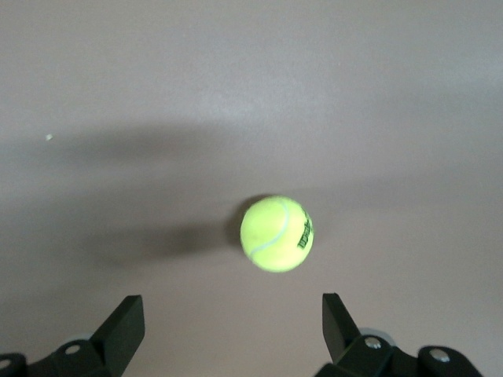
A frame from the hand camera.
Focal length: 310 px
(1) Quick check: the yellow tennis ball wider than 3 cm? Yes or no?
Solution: Yes
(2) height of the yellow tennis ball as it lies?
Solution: 6 cm
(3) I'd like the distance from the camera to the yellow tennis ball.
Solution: 26 cm
